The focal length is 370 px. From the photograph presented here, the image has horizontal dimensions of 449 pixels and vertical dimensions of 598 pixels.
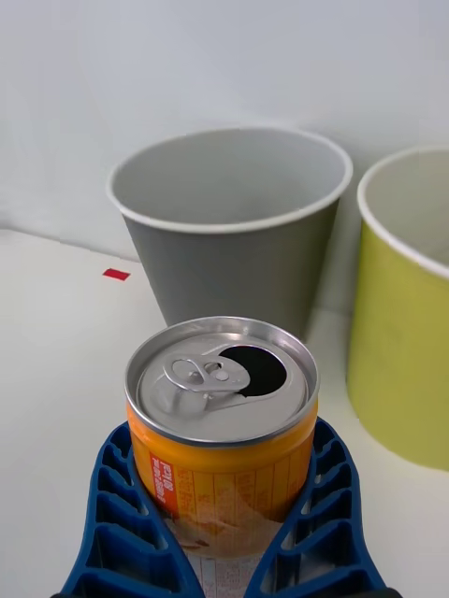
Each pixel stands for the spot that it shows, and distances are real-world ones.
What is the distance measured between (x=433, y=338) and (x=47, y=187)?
1.946ft

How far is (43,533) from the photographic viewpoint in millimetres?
319

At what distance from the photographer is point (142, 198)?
1.187ft

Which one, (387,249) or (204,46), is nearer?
(387,249)

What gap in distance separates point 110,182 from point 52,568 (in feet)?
1.065

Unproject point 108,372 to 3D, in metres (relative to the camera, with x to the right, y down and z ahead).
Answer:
(-0.136, 0.086, 0.448)

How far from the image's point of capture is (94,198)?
0.563 meters

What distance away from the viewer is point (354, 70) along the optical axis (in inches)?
12.49

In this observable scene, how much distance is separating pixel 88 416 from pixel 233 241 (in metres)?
0.275

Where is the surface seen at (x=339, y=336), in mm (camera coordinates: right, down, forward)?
(149, 44, 462)

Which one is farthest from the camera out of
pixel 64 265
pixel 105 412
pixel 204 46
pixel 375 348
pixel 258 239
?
pixel 64 265

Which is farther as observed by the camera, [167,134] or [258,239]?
[167,134]

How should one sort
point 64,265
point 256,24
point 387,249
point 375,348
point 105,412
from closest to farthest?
point 387,249 < point 375,348 < point 256,24 < point 105,412 < point 64,265

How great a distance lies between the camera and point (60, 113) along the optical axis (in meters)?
0.486

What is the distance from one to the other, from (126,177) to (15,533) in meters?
0.334

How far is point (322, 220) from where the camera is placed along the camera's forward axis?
0.266m

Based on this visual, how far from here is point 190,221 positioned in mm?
428

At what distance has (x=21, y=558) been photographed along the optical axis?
306 mm

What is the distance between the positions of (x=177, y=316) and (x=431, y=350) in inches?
8.31

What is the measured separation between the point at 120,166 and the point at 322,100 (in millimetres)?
199

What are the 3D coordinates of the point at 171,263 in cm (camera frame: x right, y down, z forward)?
(-3.8, -3.0, 28.4)

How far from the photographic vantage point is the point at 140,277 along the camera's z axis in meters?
0.583
